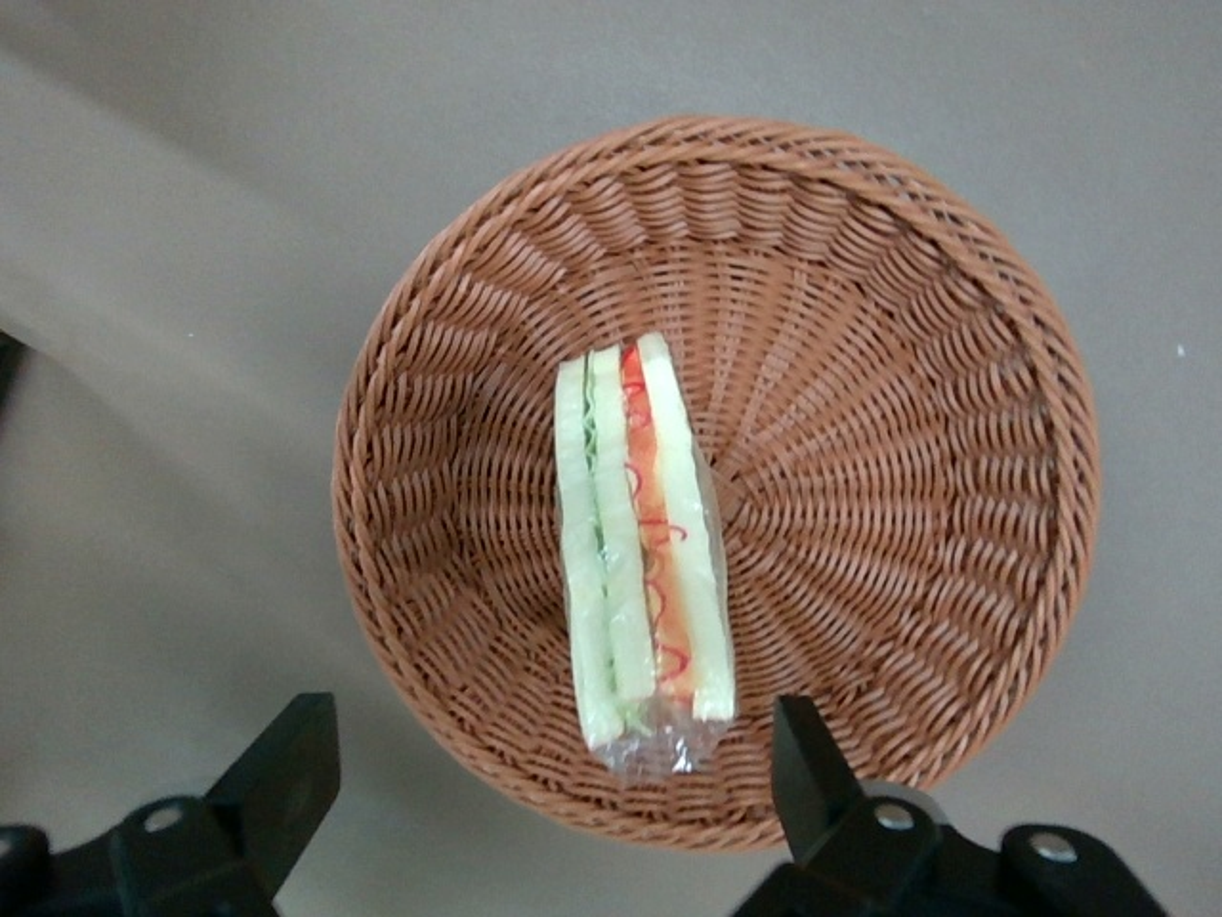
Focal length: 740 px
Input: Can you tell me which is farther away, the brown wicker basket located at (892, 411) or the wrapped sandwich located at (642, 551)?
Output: The brown wicker basket.
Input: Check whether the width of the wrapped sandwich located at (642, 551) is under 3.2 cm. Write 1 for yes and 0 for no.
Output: 0
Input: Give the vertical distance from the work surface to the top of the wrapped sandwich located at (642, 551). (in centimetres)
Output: 13.0 cm.
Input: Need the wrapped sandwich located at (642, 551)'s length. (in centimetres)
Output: 15.3 cm.
